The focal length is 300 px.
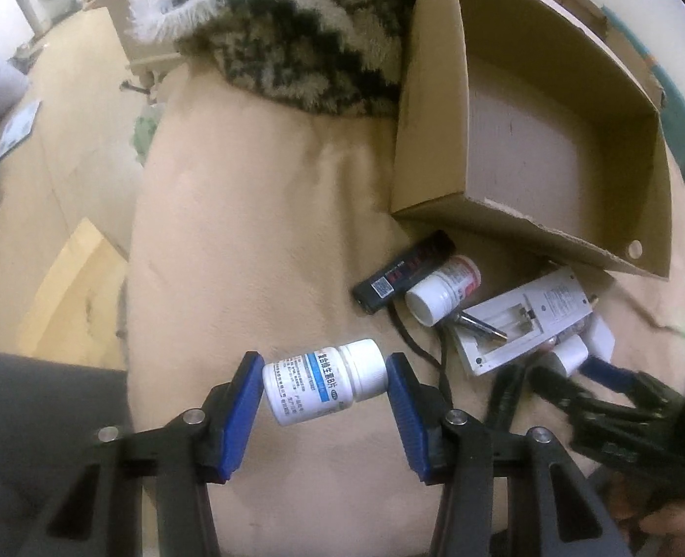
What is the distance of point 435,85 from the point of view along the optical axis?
5.58 inches

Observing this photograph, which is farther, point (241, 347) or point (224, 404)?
point (241, 347)

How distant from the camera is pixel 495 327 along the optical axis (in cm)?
18.3

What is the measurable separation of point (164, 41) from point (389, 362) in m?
0.948

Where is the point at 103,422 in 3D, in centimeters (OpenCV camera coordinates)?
(-15.6, 9.6, 13.6)

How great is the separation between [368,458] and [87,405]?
7.61 inches

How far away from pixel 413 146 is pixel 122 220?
78.4 cm

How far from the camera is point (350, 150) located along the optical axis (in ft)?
0.702

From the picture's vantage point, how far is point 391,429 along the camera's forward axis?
17.1 centimetres

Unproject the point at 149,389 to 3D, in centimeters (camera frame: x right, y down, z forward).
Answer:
(-11.8, 6.9, 15.0)

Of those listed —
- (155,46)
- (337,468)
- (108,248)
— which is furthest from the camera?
(155,46)

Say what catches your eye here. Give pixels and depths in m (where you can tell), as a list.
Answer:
- wooden floor [58,166]
- white charger [532,319]: 0.182 m
- furry patterned blanket [299,29]: 0.169 m
- blue label [320,382]: 0.106 m
- open cardboard box [431,156]: 0.146 m

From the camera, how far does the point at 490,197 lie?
22.6 centimetres

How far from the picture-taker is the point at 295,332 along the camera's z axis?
0.575ft

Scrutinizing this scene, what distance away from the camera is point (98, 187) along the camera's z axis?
637mm

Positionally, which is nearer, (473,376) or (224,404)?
(224,404)

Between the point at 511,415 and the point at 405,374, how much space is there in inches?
5.58

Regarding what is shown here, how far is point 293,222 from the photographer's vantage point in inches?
7.54
